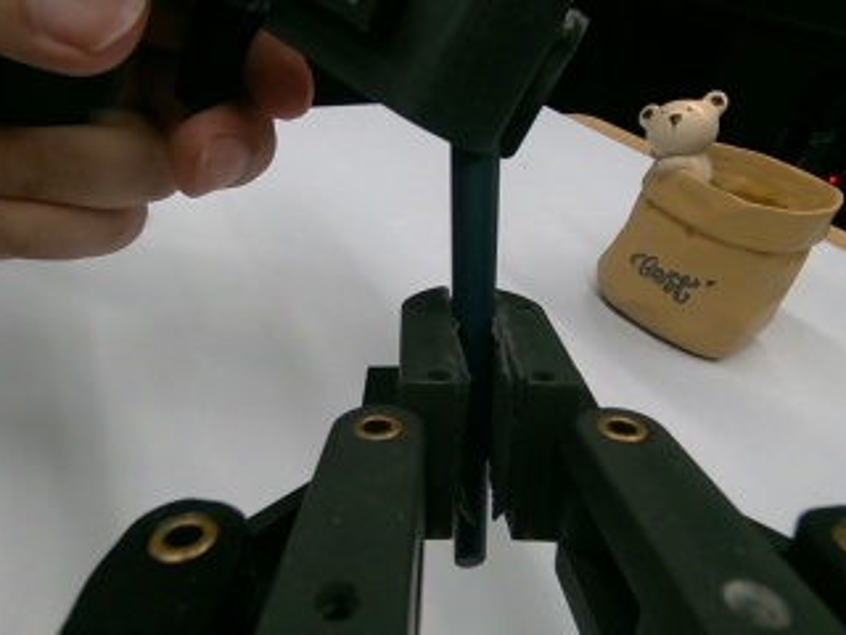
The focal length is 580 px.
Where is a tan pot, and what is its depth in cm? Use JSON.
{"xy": [717, 250], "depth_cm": 23.7}
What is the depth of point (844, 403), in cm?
25.0
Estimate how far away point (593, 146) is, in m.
0.506
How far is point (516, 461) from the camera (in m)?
0.079
